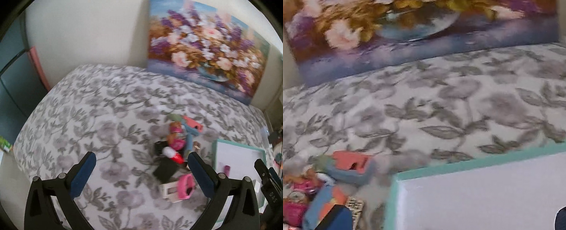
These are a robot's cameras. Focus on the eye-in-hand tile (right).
**Tell me how far into the scene point 397,26 sits, measured from the camera. In metres, please. Return JSON.**
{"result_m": 0.464}

**Need depth of point 300,214 from the camera. In metres, please. Return JSON.**
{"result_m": 0.236}

**Tell me how far into the scene point 451,106 sits, measured from the camera. In metres, please. Return JSON.**
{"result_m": 0.366}

**From the viewpoint of this shot, is point 489,65 under 0.8 m away? Return JSON.**
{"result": true}

**Tell me if point 310,164 is farther away than point 482,13. Return JSON.**
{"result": false}

**Is distance camera to point 286,122 smaller than 1 m? Return JSON.**
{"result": true}

**how far point 286,122 from point 482,13
In metres, please. Return JSON.**
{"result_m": 0.461}

